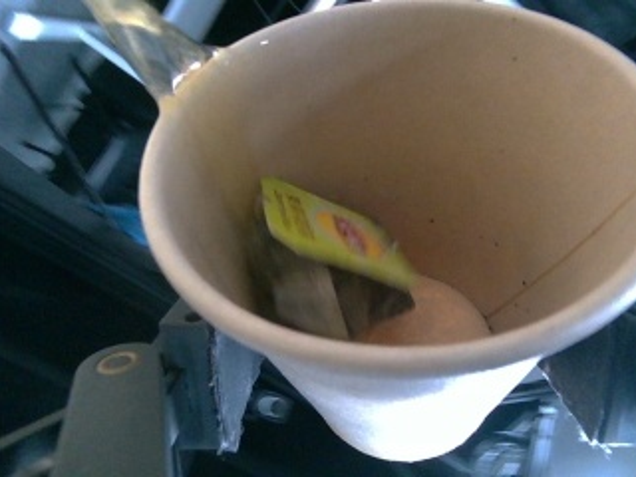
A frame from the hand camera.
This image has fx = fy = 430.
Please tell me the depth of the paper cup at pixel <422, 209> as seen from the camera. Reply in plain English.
4.9 inches.
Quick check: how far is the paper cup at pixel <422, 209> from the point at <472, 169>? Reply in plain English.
Close to 1.0 inches.
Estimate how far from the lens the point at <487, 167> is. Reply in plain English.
I'd say 3.8 inches.
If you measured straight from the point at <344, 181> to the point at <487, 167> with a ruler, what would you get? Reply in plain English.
~1.5 inches
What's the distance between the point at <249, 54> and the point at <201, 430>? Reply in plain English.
Straight line: 2.7 inches.
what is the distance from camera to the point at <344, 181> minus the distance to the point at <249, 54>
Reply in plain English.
Around 1.5 inches deeper.
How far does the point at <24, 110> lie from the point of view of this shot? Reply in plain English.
67.0 inches or so.
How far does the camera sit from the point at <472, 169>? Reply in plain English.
About 4.0 inches from the camera.
